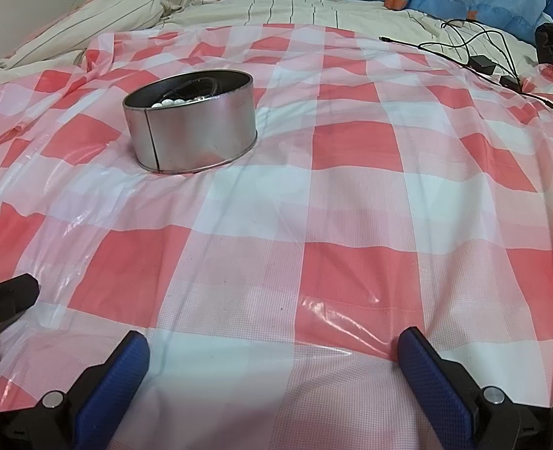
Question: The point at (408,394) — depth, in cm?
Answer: 8.8

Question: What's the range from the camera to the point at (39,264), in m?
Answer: 0.137

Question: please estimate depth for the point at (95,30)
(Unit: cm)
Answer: 52.3

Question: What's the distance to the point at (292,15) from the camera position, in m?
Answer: 0.622

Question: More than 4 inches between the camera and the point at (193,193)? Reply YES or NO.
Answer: YES

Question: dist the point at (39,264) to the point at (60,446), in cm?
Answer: 13.4

